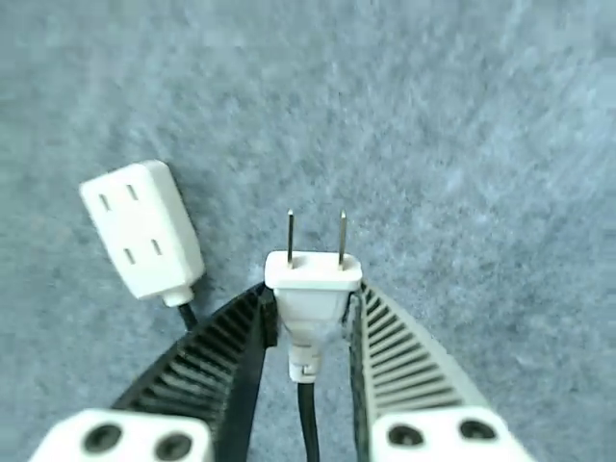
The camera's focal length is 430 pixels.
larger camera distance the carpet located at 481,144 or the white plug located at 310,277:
The carpet.
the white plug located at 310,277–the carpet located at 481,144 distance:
8.9 cm.
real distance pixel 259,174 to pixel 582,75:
12.3 cm.
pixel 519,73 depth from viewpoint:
15.6 cm.
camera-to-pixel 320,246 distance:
17.7 cm.
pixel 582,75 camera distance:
15.3 cm.
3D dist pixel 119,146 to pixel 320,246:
9.3 cm.
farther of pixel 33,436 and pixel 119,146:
Pixel 33,436.
